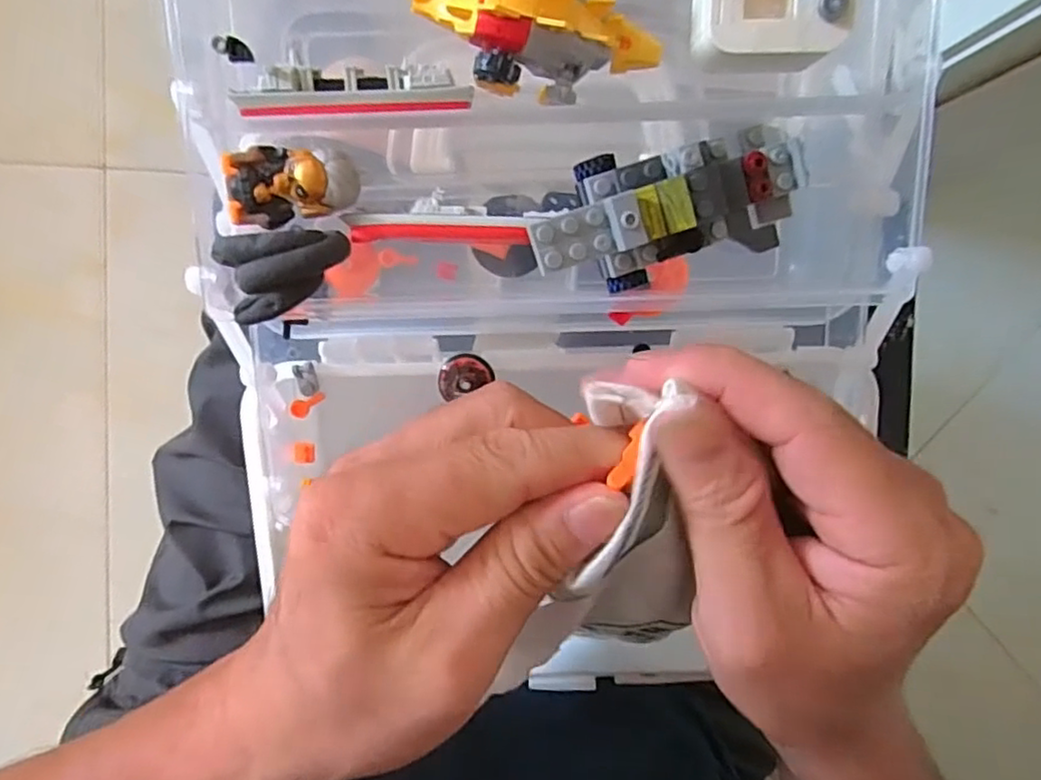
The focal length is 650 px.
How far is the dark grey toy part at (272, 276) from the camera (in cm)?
20.6
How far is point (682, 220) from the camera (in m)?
0.191
